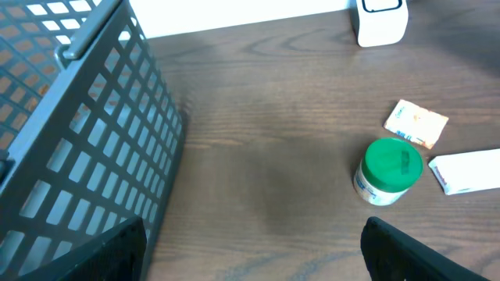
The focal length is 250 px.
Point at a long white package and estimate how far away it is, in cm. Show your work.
Position in the image: (466, 171)
Edge pixels: (463, 153), (468, 192)
Size in pixels = sqrt((468 - 463)^2 + (192 - 153)^2) = 39 px
Actual size ≈ 5.6 cm
Depth = focal length * actual size / size in pixels = 250 * 5.6 / 39 = 35.9 cm
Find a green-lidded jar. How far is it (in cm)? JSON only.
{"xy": [387, 174], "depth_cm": 30.3}
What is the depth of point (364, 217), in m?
0.36
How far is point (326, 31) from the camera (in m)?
0.56
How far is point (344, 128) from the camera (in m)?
0.43
